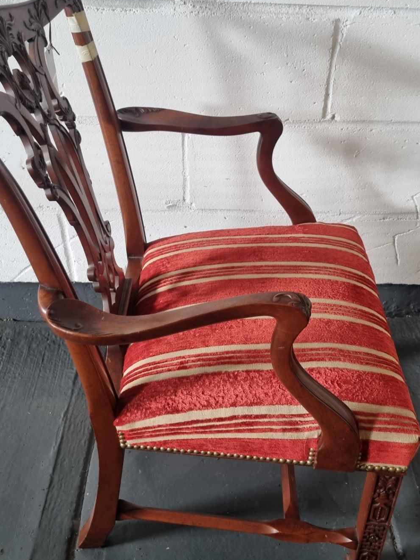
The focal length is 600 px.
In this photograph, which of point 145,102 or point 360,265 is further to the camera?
point 145,102

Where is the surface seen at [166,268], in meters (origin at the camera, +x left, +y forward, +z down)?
(0.09, 1.21, -0.02)

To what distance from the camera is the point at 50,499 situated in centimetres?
137

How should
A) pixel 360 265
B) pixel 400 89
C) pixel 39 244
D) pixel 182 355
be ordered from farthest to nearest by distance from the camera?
pixel 400 89 > pixel 360 265 > pixel 182 355 > pixel 39 244

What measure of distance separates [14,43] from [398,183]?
104 cm

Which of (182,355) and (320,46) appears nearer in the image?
(182,355)

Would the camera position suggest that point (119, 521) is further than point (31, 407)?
No

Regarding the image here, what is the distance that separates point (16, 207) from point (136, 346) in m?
0.38

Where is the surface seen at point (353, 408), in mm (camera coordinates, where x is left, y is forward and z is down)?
(-226, 916, 203)

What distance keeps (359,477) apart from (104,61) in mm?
1146

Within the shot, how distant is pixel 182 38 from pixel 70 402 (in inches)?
37.4

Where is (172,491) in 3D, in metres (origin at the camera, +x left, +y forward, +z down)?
(0.09, 1.38, 0.50)

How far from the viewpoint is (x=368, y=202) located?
1.62 metres

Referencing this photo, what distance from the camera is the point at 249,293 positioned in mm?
1031

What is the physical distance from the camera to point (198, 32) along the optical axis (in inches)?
53.9

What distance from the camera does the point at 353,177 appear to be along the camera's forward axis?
1582 millimetres

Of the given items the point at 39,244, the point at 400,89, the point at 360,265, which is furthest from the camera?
the point at 400,89

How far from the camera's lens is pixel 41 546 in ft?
4.21

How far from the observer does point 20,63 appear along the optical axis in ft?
3.20

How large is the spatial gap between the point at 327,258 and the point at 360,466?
426 millimetres

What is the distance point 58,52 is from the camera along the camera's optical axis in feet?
4.66

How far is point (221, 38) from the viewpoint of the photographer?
1.38 meters

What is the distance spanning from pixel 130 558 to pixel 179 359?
544mm
